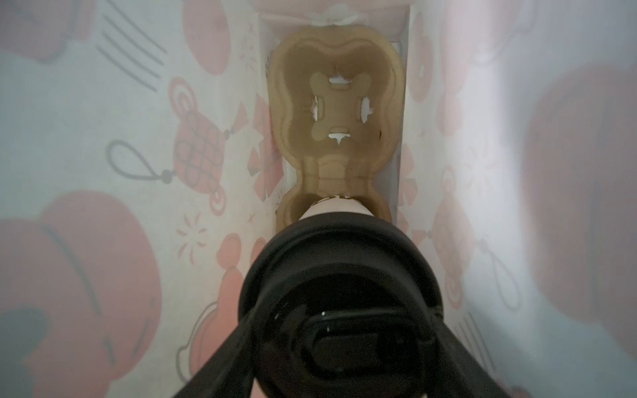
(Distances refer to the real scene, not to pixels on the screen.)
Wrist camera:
1. Measure point (86, 356) to point (351, 161), straight line. A rough figure will do. Reply in plain English.
~165 millimeters
2. Which is more close to camera, point (252, 38) or point (265, 139)? Reply in plain English.
Point (252, 38), it seems.
3. How far does the camera sit from point (136, 205)? A rough figure will do. Reply in plain English.
That's 80 millimeters.
